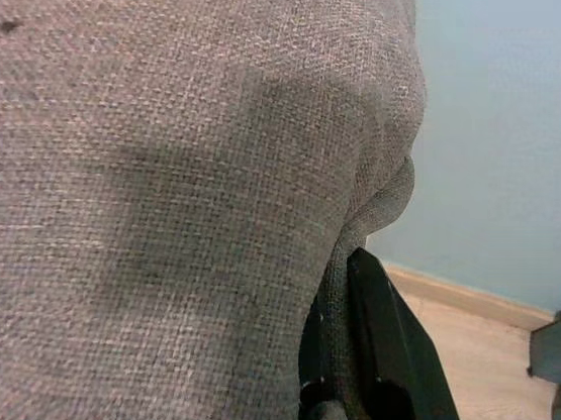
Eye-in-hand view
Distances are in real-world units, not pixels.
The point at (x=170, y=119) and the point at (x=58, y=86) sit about 0.018 meters from each other.
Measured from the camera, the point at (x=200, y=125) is 0.062 meters away.
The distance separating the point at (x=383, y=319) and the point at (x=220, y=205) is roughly 0.037 meters.
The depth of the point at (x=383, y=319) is 0.075 meters.
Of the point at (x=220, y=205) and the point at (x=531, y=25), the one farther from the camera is the point at (x=531, y=25).
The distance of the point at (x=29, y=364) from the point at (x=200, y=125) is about 0.042 meters.
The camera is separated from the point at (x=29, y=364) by 0.059 meters.
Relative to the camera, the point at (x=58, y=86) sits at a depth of 0.063 meters.
